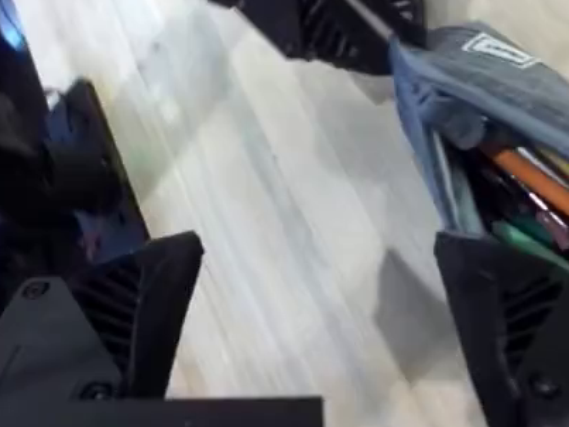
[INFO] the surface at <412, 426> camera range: 0.33 m
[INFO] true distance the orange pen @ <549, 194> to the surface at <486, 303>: 0.14 m
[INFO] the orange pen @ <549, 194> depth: 0.24 m
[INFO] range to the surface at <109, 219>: 0.49 m
